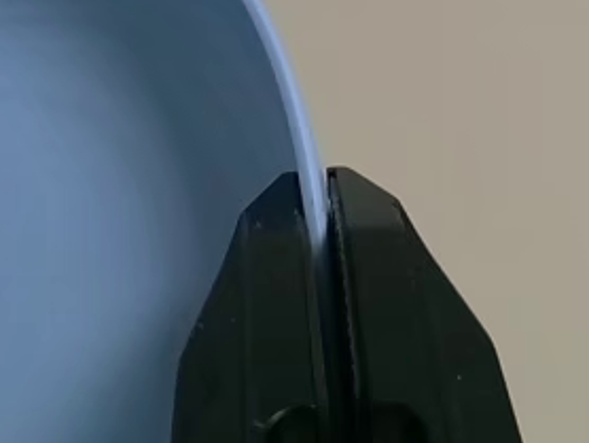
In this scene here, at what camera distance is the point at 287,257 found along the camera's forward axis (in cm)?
10.4

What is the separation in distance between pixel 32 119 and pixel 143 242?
0.131 ft

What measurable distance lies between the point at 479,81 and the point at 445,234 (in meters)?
0.07

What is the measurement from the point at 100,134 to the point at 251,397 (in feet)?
0.31

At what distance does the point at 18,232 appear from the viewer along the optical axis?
0.16m

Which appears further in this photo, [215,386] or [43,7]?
[43,7]

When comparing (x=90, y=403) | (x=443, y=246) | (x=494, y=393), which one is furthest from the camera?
(x=443, y=246)

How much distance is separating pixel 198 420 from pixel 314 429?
12mm

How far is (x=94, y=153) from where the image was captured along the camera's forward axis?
16.4cm

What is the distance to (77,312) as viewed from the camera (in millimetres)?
153

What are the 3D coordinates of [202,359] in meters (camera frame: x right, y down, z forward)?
(-0.010, 0.015, 0.091)

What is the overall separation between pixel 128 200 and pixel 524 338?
0.12 metres

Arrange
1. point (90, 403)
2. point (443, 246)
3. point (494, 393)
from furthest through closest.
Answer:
point (443, 246)
point (90, 403)
point (494, 393)

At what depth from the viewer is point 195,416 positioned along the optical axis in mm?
84

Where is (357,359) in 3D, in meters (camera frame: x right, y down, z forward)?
(0.007, 0.014, 0.090)

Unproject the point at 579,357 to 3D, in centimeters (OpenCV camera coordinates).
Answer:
(7.3, 3.4, 21.8)

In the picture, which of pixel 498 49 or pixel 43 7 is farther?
pixel 498 49

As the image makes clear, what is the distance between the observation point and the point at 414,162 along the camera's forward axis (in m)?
0.26

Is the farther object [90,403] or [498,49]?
[498,49]

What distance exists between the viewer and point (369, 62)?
288 mm

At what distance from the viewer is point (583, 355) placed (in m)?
0.22

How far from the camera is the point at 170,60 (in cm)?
16.1
